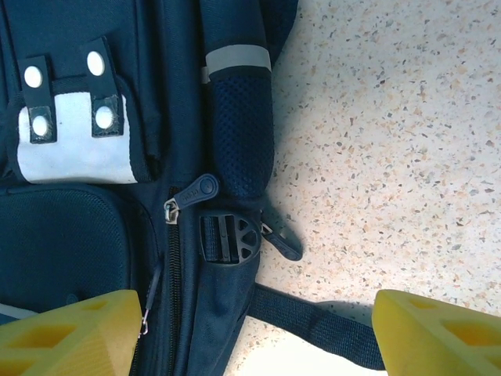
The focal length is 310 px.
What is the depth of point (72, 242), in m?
0.205
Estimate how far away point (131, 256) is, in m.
0.184
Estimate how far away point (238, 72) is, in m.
0.160
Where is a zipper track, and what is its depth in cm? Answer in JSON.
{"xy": [174, 242], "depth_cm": 17.7}
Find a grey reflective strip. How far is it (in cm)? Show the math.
Position in the image: (237, 55)
Edges: (206, 60), (268, 56)
Size in the image = √((268 − 206)² + (60 − 56)²) = 62 px
Physical size ≈ 3.4 cm
Distance from the camera = focal length × physical size / size in the image = 310 × 3.4 / 62 = 17.0 cm
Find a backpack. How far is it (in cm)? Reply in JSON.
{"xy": [136, 128], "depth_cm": 18.0}
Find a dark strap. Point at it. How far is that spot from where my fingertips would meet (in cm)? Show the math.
Where the fingertips would meet: pixel (256, 305), depth ≈ 9.3 cm
Dark strap: pixel (343, 337), depth ≈ 19.3 cm
Ahead = object depth − fingertip depth = 19.3 − 9.3 = 10.0 cm
Right of the fingertips ≈ 5.7 cm
Down from the fingertips ≈ 5.8 cm
Distance = √(ahead² + right² + down²) = √(10.0² + 5.7² + 5.8²) = 12.9 cm
